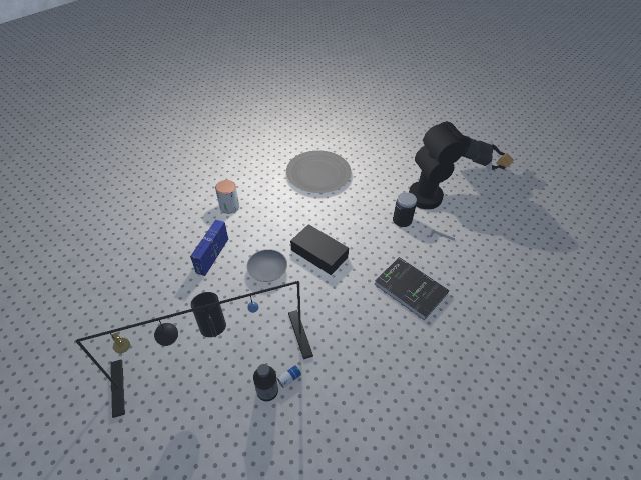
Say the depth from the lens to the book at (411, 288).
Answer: About 1.40 metres.
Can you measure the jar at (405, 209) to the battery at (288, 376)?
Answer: About 0.70 metres.
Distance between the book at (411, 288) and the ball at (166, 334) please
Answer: About 0.75 metres.
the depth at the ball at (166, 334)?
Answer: About 1.06 metres.
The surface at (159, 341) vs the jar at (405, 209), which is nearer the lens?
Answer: The surface at (159, 341).
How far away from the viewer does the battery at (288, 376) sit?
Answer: About 1.19 metres.
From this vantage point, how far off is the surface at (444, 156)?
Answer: About 1.48 metres.
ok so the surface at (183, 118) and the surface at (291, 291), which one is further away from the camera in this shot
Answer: The surface at (183, 118).
